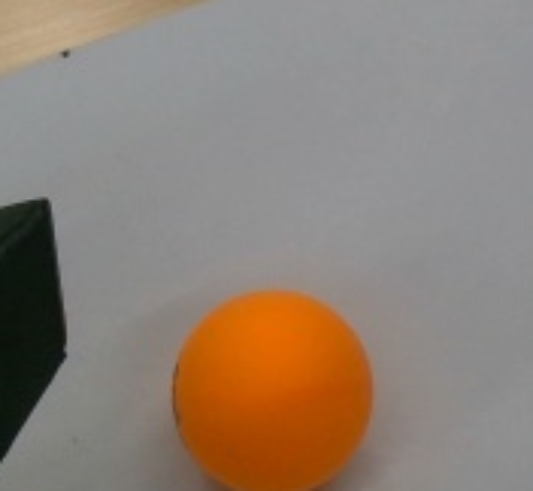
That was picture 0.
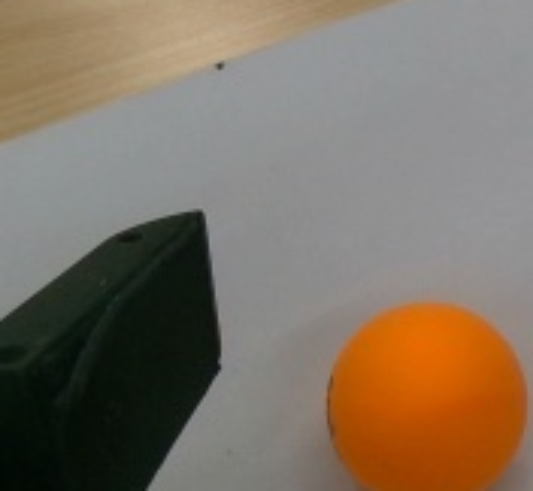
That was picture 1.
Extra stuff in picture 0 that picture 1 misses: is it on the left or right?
Right
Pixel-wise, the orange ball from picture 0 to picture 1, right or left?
Right
